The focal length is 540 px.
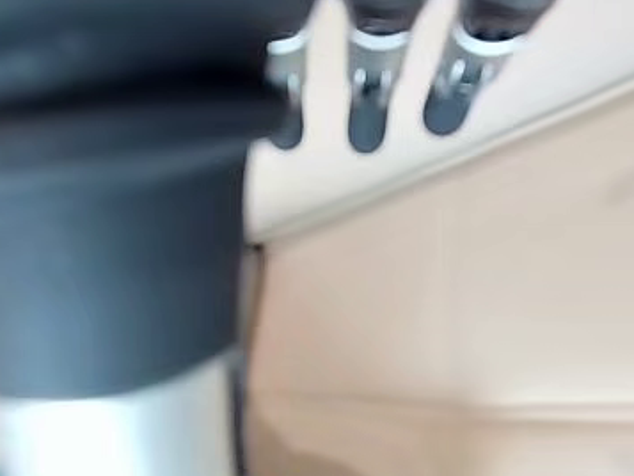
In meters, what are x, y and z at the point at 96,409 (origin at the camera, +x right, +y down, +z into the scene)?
(-0.023, 0.018, 0.054)

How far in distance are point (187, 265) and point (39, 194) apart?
1.5 centimetres

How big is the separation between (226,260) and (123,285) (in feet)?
0.040

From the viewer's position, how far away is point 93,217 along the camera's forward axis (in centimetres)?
4.7

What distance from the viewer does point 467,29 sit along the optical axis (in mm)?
135

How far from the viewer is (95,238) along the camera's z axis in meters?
0.048

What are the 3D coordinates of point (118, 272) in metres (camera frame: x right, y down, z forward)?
(-0.019, 0.003, 0.050)

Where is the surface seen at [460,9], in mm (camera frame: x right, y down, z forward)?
(34, -54, 132)

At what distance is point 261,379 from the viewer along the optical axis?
51.9 centimetres

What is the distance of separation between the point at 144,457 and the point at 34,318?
0.019m

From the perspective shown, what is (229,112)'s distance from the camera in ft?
0.164

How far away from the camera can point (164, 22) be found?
4.6 cm

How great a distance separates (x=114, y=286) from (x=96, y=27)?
0.90 inches

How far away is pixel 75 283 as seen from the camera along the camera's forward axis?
49 mm

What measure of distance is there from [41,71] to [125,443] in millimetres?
37

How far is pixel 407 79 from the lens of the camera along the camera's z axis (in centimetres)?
36.8

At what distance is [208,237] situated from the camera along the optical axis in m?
0.055
